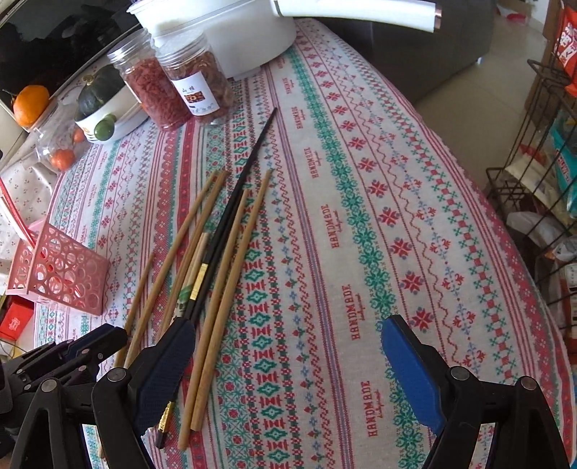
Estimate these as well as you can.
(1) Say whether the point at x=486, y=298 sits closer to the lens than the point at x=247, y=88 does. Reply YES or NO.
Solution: YES.
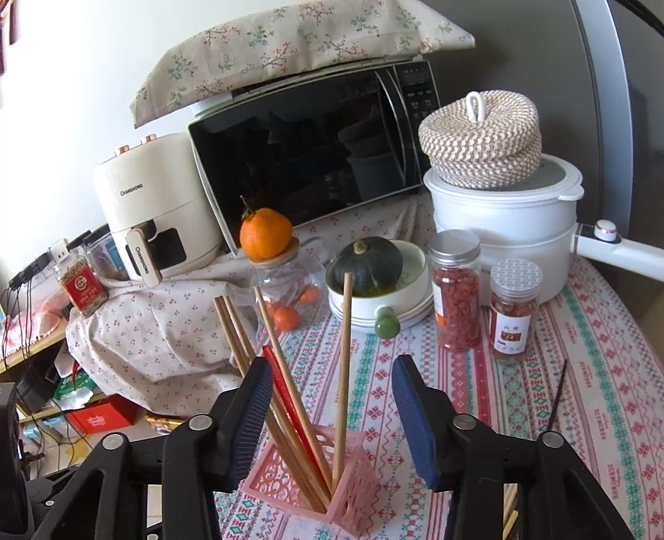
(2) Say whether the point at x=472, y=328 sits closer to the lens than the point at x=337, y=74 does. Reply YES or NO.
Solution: YES.
